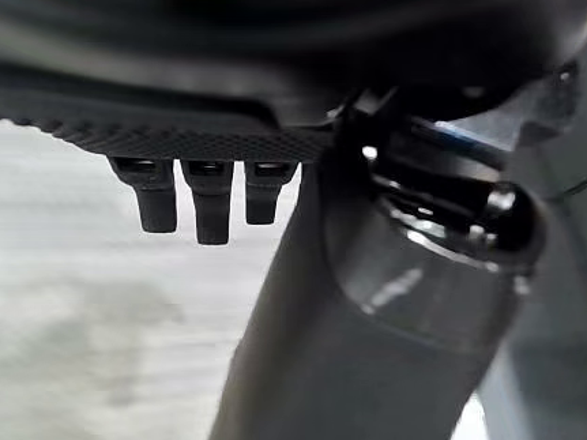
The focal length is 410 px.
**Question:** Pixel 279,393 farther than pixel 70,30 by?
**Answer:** 34 millimetres farther.

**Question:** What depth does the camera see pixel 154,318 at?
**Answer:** 559 millimetres or so.

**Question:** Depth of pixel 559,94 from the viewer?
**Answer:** It's roughly 71 millimetres from the lens.

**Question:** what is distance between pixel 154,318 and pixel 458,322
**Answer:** Just about 549 millimetres.

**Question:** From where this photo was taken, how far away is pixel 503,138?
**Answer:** 72 millimetres.

